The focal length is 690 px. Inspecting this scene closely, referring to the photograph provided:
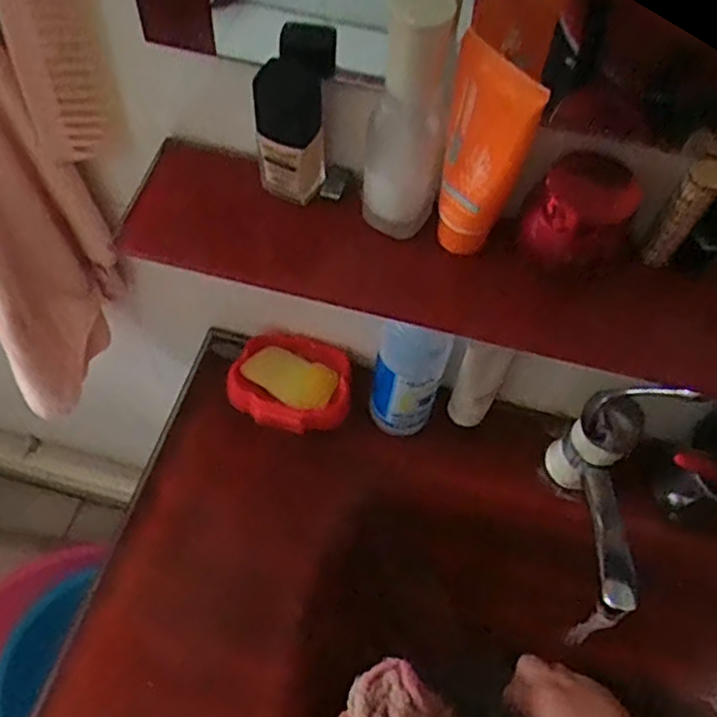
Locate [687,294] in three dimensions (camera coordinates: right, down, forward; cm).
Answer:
(22.2, -4.3, 46.4)

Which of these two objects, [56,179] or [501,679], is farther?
[501,679]

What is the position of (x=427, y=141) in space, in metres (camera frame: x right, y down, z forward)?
(0.042, -0.132, 0.418)

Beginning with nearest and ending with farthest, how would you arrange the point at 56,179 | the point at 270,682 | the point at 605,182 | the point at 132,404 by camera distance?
the point at 605,182
the point at 56,179
the point at 270,682
the point at 132,404

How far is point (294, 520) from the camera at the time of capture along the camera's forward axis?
2.252 feet

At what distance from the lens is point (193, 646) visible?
0.603 metres

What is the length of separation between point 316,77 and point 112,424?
92.7 cm

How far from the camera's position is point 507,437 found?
699 mm

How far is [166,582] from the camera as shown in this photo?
0.621 meters

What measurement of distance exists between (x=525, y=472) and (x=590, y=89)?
39.0cm

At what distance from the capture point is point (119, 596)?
1.968ft

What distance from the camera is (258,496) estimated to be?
0.689 m

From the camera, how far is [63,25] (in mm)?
451

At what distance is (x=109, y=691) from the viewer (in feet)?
1.854

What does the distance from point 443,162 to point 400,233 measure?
2.62 inches

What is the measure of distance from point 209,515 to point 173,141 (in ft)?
1.155

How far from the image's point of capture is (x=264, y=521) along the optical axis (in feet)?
2.239

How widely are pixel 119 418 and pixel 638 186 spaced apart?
99.1 centimetres

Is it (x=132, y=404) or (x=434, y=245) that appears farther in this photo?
(x=132, y=404)

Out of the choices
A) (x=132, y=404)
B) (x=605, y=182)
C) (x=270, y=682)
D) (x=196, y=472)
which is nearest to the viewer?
(x=605, y=182)

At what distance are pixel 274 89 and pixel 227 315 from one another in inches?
13.51

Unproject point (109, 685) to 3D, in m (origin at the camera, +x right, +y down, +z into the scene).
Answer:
(-0.205, 0.269, 0.567)

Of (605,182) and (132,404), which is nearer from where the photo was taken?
(605,182)
